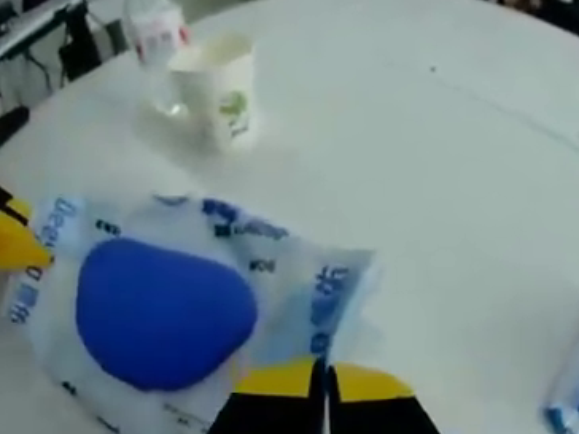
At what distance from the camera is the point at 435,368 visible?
0.147 meters

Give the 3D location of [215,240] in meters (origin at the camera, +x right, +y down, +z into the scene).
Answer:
(-0.040, 0.013, 0.180)

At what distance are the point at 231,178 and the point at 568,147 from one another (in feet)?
1.050

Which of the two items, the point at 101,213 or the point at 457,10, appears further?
the point at 457,10

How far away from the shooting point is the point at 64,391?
15.3 cm

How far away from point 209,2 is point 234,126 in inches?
175.24

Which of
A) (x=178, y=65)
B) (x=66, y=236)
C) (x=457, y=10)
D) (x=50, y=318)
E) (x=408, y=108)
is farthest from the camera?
(x=457, y=10)

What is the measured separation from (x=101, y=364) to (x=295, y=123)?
246mm

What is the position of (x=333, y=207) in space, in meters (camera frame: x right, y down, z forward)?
(0.029, -0.006, 0.226)

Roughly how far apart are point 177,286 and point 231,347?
41 millimetres

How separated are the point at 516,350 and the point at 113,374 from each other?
0.213 metres

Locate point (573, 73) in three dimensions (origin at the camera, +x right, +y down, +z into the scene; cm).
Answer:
(44.4, -23.0, 35.6)

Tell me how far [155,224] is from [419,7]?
2.224 feet

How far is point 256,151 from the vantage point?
27.6 centimetres

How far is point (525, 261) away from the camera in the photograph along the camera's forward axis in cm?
17.6

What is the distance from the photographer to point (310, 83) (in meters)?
0.349

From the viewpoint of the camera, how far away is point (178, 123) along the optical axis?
0.325 m

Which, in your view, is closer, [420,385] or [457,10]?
[420,385]

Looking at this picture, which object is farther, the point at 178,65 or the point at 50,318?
the point at 178,65

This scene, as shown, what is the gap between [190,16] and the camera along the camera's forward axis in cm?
330.4

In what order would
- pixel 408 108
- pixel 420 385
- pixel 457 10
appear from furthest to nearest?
pixel 457 10, pixel 408 108, pixel 420 385

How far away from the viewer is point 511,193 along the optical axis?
0.704 feet

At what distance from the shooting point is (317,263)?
156mm
